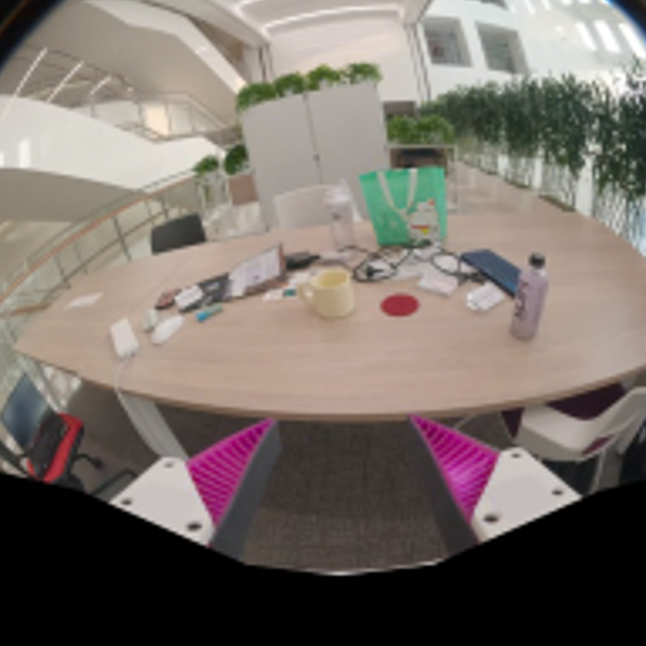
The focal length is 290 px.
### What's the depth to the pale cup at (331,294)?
66.0 cm

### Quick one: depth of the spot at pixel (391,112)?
556.0 cm

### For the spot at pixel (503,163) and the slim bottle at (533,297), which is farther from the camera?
the spot at pixel (503,163)

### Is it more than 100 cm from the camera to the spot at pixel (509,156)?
yes

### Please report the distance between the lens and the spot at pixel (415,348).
55.8 cm

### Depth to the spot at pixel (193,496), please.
7.7 cm

